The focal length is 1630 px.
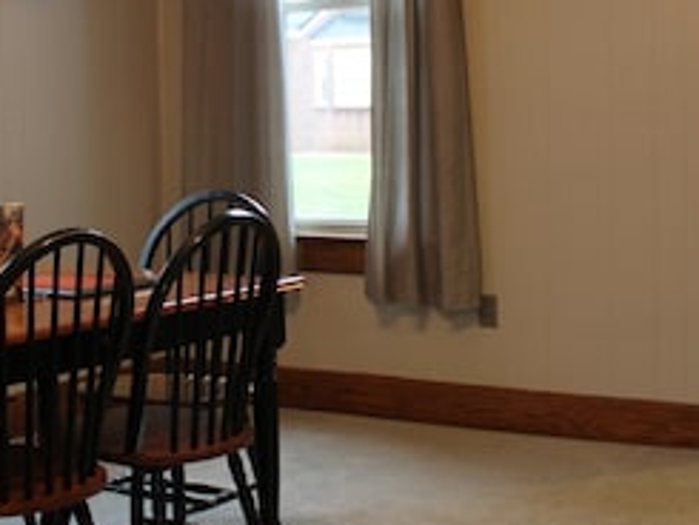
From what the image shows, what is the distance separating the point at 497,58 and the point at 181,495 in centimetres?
224

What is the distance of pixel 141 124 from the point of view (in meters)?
6.18

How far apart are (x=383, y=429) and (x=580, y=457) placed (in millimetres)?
753

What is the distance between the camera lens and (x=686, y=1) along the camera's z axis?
5249mm

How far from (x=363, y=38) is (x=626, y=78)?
3.34 ft

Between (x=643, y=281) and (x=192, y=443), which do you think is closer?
(x=192, y=443)

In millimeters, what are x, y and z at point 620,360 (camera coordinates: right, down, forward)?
(887, 321, 5480)

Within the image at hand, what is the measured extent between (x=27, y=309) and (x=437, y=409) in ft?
9.29

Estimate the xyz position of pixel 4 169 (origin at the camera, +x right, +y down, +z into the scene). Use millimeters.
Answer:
(-1180, -316, 5510)

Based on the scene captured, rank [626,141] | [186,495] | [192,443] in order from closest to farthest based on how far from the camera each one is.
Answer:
[192,443], [186,495], [626,141]

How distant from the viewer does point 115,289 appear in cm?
318

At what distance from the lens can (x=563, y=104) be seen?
216 inches

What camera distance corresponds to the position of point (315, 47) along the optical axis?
5995 mm

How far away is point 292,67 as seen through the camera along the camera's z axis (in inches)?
238

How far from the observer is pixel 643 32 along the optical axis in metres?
5.33

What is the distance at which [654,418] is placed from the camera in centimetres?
543

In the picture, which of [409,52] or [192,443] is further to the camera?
[409,52]

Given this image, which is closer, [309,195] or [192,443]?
[192,443]

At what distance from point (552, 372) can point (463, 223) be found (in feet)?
1.90

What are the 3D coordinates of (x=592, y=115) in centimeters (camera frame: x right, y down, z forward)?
(80, -49, 544)

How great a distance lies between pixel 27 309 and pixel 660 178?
2767 millimetres

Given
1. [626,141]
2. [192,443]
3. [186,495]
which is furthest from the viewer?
[626,141]

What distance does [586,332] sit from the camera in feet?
18.1
